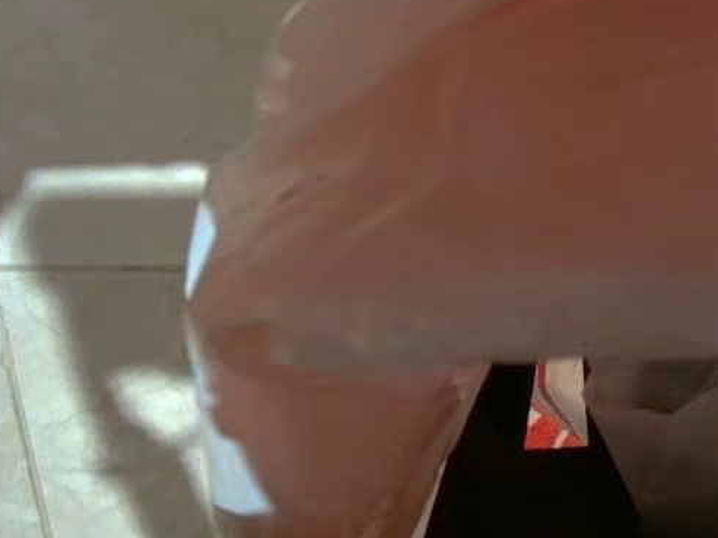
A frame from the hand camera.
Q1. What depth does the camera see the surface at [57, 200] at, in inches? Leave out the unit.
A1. 15.3

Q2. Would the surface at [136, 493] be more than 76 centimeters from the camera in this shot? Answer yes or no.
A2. No

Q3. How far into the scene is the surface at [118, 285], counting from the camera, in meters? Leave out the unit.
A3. 0.404

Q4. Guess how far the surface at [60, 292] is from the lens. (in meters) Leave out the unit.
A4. 0.408

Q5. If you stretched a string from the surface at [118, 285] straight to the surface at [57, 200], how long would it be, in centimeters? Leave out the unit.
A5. 4.0

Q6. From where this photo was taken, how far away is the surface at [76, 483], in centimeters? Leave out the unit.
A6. 45.3

